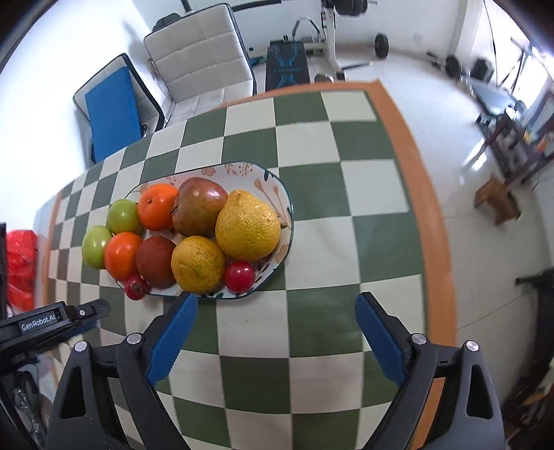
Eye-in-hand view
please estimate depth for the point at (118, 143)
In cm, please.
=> 70.3 centimeters from the camera.
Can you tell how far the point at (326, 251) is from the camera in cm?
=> Approximately 22.6 centimeters.
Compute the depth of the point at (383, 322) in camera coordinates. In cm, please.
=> Roughly 8.3 centimeters.
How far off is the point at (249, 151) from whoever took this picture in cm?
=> Roughly 28.0 centimeters from the viewpoint.
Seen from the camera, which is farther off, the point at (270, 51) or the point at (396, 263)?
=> The point at (270, 51), I'd say.
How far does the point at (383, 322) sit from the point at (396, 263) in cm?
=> Best guess: 15.1 centimeters.
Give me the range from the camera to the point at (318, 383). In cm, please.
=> I'd estimate 18.6 centimeters.
